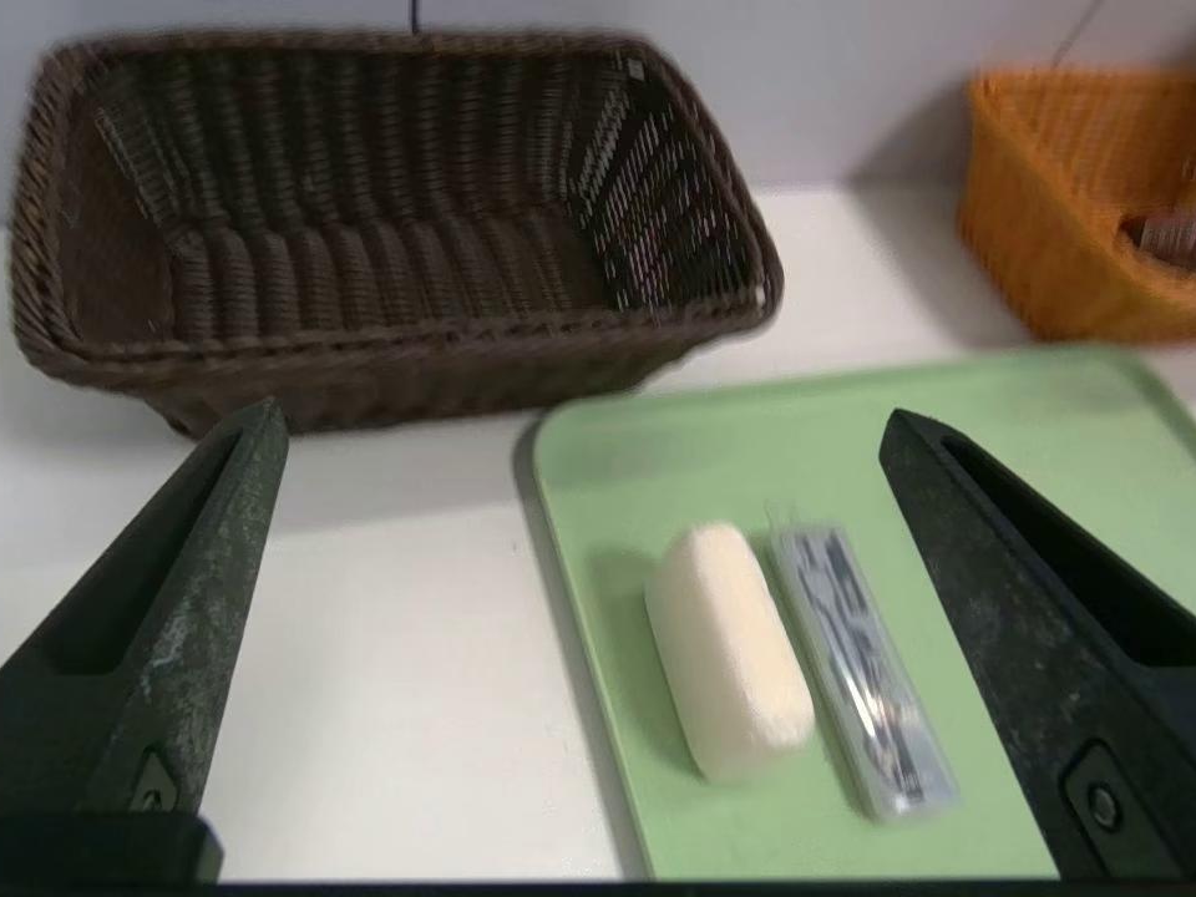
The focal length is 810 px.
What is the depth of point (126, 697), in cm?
7.0
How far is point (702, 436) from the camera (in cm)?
40.6
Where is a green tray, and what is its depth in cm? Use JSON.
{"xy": [652, 462], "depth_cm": 39.3}
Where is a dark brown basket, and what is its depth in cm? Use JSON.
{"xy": [386, 228], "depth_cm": 44.7}
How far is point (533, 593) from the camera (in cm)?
34.9
